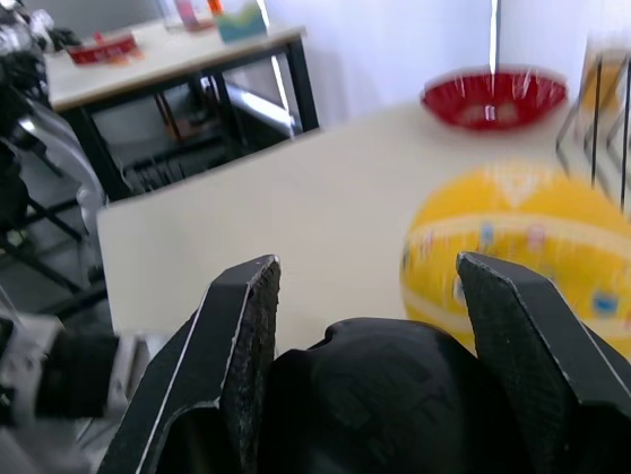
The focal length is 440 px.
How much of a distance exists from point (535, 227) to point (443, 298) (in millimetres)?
71

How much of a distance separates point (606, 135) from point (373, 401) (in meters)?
0.718

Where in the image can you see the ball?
(529, 257)

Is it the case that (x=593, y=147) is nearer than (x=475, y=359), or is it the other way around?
(x=475, y=359)

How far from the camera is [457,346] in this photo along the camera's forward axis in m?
0.078

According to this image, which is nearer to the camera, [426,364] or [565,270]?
[426,364]

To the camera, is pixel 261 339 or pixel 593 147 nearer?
pixel 261 339

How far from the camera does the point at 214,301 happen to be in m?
0.072

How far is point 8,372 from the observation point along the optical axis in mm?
277

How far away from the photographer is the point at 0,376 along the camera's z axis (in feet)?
0.902

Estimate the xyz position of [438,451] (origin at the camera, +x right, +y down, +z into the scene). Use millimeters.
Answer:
(17, 30, 61)

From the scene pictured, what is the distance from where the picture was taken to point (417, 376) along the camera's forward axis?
0.069 metres

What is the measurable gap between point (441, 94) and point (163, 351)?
0.877 metres

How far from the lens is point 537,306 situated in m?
0.068

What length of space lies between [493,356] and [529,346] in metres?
0.015

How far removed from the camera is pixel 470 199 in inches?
11.62

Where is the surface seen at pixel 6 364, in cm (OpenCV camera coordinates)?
(-19.3, 8.0, 27.8)

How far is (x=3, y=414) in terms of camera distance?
0.906 feet

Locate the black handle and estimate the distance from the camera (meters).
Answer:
(382, 415), 0.064 meters
